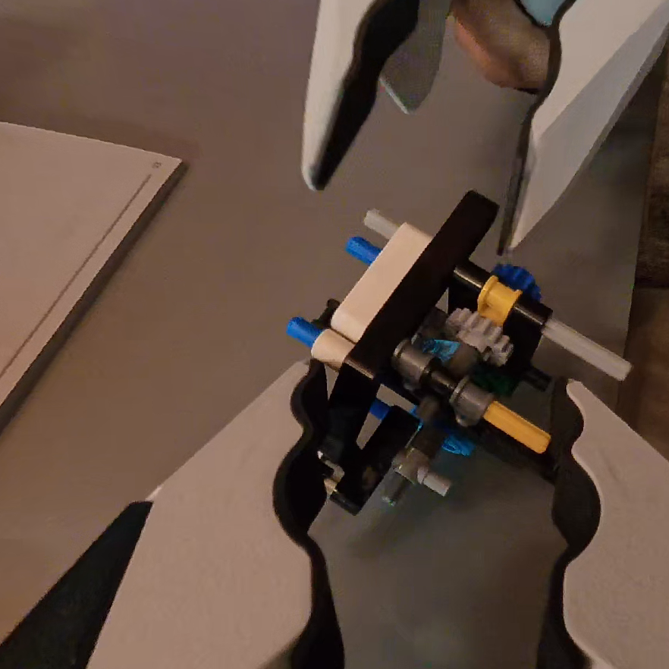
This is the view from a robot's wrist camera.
### Compute the depth difference, the spot at pixel (36,373) minus the spot at pixel (204,481). Report lengths in millimetres. Just the number.
129

### Compute the depth difference, the spot at pixel (589,252) minus the spot at pixel (535,484). Report lengths in millimetres. Just the number.
55

### Compute the depth difference, the spot at pixel (531,158) minus the spot at pixel (229,552). Report lengths in millimetres. Just the number.
54

### Say the depth of the spot at pixel (435,205). Report lengths in millimetres. Just the number.
257

### how far apart the spot at pixel (435,205) and the spot at pixel (36,373)
Report lengths in millimetres. Just the number.
158

### Please determine how far apart the spot at pixel (535,484) and the spot at pixel (589,252) are. Report lengths in millimetres. Just the number.
102

